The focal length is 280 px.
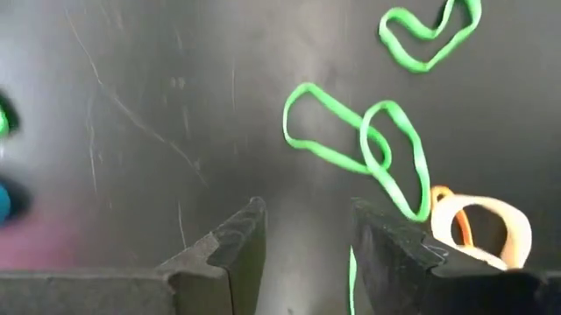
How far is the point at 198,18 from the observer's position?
0.17 m

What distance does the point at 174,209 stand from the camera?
174mm

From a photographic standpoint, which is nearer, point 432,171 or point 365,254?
point 365,254

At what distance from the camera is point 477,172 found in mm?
180

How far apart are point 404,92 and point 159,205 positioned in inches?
6.54

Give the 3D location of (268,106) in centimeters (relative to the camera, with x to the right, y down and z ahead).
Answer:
(-0.9, -3.3, 17.2)

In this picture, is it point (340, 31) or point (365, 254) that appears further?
point (340, 31)

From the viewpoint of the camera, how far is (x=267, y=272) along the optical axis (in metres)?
0.18

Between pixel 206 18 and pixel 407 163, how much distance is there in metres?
0.15

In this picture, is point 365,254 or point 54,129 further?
point 54,129

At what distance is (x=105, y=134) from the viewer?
0.555 feet

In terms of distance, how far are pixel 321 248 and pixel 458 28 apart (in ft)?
0.53

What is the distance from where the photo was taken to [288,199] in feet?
0.58

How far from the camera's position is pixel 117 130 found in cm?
16.9

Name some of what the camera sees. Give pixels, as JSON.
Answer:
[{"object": "green band", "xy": [351, 143]}]

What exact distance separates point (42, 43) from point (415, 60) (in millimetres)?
222

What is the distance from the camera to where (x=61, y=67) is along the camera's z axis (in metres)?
0.17

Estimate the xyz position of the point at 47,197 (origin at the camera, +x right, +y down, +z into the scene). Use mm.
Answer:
(-143, 23, 170)
